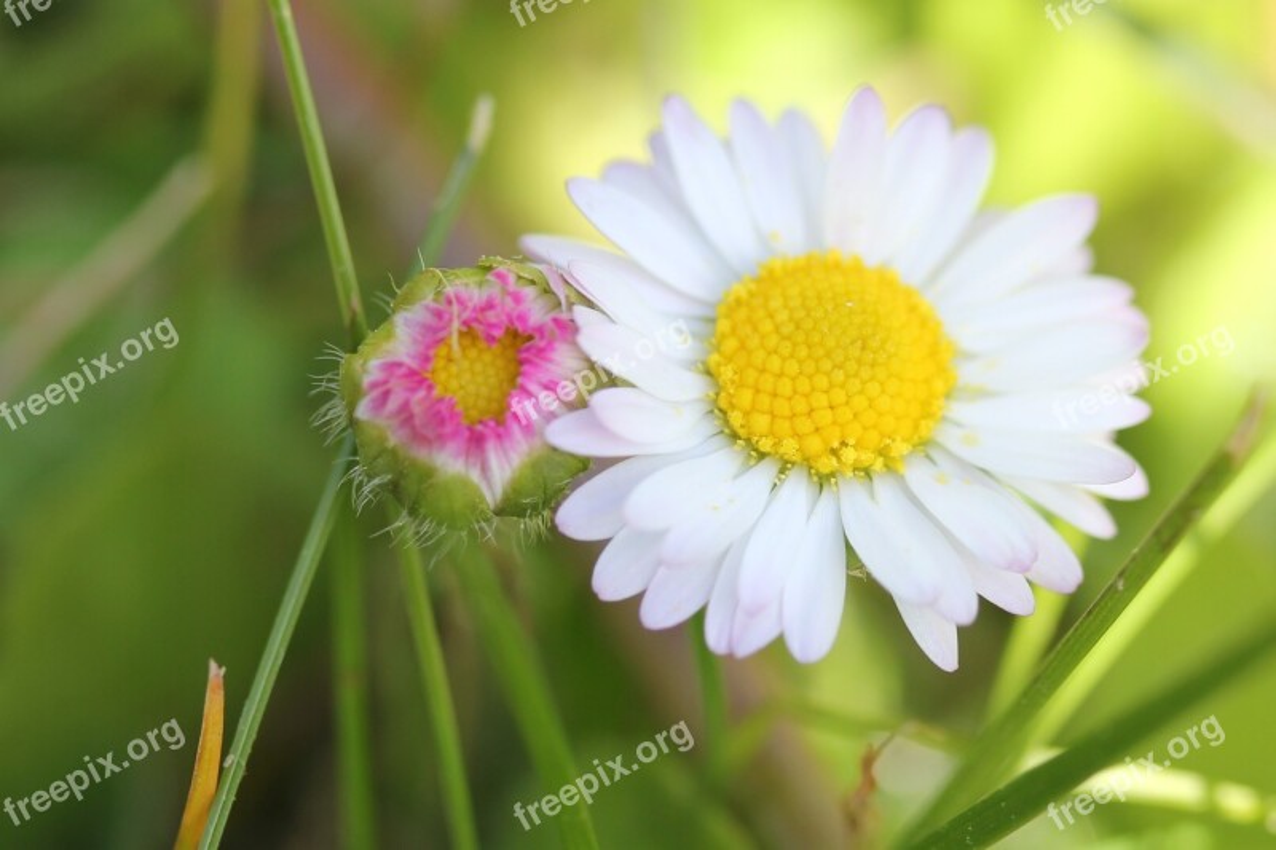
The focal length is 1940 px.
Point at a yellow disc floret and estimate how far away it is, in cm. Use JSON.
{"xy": [830, 362], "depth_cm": 6.7}
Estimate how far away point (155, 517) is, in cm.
8.7
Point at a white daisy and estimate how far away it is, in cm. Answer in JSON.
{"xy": [839, 377], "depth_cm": 6.7}
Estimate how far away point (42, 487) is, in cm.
9.2
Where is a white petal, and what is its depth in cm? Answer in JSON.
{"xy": [1053, 410], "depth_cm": 6.9}
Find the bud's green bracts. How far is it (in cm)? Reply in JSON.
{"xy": [466, 396], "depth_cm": 6.3}
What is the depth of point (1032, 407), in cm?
6.9
